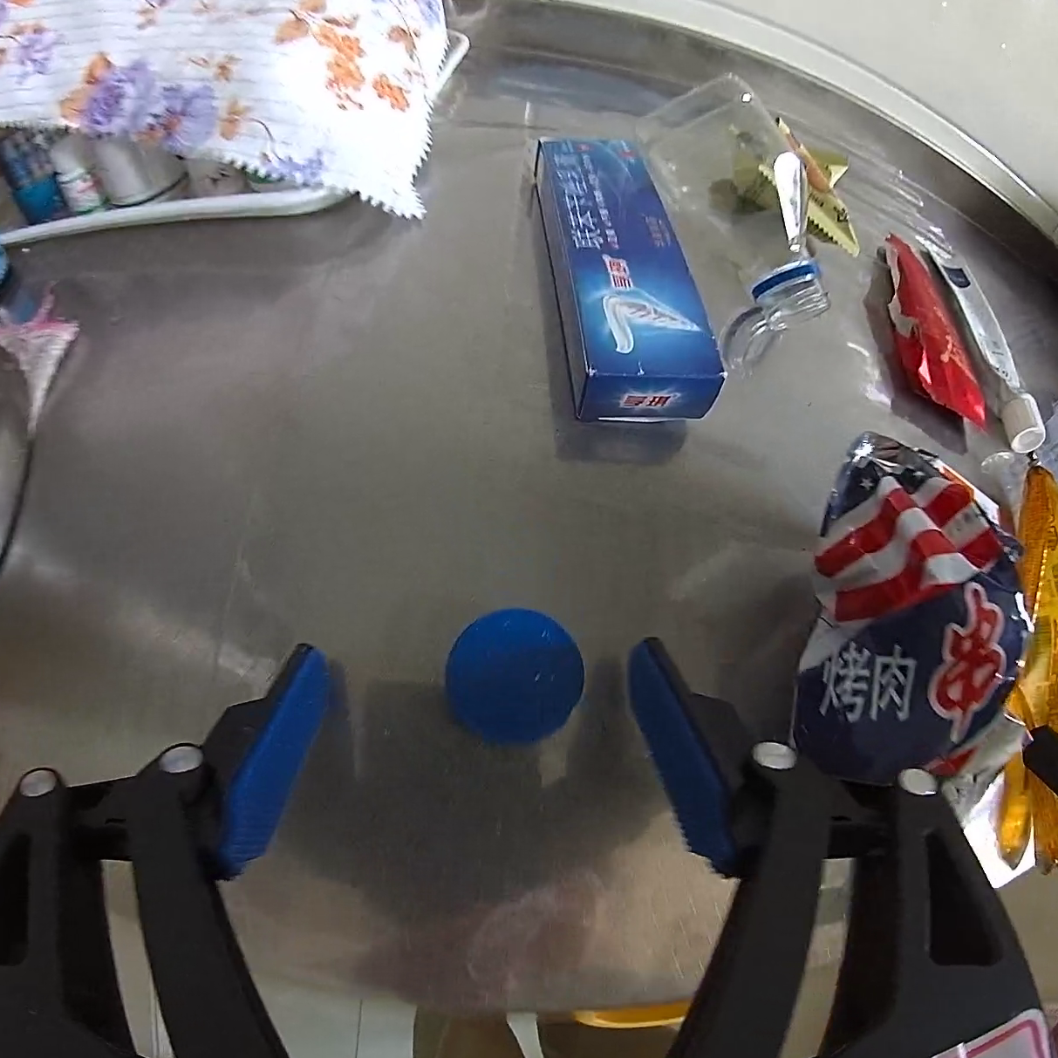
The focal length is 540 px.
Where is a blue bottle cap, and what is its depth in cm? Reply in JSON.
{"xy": [513, 686], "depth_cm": 11.5}
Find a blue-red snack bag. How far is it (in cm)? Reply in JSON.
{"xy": [910, 627], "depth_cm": 8.7}
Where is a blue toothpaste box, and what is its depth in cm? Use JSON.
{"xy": [621, 287], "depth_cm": 14.5}
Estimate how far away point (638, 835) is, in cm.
11.2
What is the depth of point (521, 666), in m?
0.116
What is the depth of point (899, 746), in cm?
8.3
